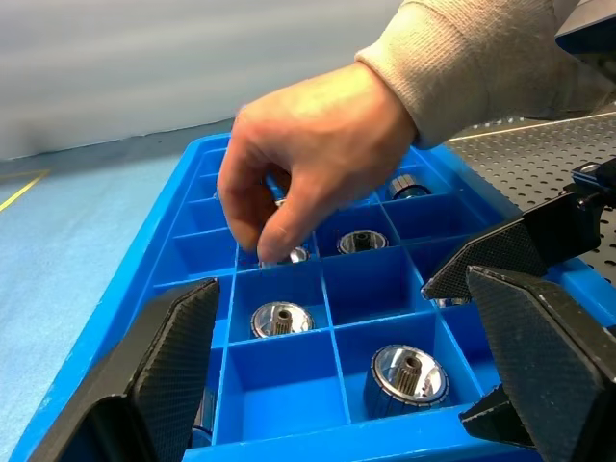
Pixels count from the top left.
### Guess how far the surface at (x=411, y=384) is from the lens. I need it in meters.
0.160 meters.

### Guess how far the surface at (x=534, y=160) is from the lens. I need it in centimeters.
40.2 centimeters.

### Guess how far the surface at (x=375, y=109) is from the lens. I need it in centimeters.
17.2 centimeters.

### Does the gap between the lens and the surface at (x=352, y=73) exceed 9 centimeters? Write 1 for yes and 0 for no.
1

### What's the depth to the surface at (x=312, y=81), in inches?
7.3 inches.

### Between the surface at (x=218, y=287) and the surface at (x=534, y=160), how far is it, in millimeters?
413 millimeters.

